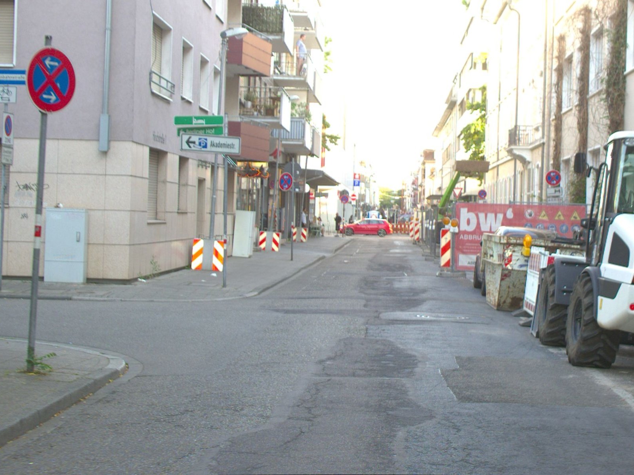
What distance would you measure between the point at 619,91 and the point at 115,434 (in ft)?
99.8

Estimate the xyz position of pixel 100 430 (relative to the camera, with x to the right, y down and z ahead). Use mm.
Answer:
(-1685, 1491, 10590)

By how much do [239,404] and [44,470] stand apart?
3205mm

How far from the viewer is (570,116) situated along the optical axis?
53.0 m

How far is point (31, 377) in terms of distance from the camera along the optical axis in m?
13.0

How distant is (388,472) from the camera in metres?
8.79

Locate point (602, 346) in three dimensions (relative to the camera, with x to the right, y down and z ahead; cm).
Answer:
(293, 112, 1393)

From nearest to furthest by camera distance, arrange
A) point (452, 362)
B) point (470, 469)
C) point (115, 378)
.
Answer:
point (470, 469) < point (115, 378) < point (452, 362)

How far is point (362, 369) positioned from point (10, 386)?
4.10 metres

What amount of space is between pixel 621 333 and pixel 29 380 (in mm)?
5793

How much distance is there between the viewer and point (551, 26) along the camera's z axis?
199 ft

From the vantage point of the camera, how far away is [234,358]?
628 inches

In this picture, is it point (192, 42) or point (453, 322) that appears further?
point (192, 42)

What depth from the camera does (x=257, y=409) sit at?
38.1 feet

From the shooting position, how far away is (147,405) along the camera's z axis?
1197cm

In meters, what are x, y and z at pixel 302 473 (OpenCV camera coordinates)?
(-0.09, 1.50, 8.68)

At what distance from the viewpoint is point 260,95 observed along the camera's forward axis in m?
49.0

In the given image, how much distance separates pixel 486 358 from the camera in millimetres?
16198

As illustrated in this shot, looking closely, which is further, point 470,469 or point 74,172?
point 74,172

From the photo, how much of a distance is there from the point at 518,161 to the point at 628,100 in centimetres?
3792

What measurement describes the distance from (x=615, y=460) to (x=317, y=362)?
20.3ft

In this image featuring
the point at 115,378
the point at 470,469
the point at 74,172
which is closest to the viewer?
the point at 470,469

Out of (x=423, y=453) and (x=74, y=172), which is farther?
(x=74, y=172)
